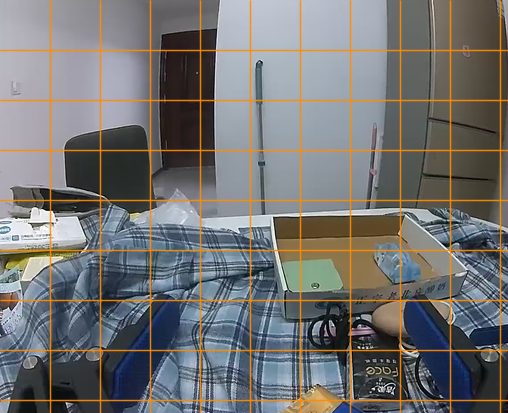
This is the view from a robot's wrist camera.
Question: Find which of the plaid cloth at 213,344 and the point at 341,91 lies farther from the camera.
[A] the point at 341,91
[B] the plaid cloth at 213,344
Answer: A

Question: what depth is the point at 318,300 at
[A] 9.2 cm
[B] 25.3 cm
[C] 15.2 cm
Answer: B

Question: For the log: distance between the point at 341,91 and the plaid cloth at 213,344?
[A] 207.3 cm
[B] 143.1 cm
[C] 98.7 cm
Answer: B

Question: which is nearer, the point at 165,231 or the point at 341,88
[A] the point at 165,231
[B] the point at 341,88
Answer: A

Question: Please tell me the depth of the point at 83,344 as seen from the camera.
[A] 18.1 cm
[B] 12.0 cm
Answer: A

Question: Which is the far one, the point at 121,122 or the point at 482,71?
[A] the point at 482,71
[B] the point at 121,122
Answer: B

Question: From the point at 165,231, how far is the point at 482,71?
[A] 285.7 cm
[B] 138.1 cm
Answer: B

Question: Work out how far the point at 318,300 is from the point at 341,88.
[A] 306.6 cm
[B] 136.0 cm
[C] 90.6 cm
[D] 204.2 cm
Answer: B

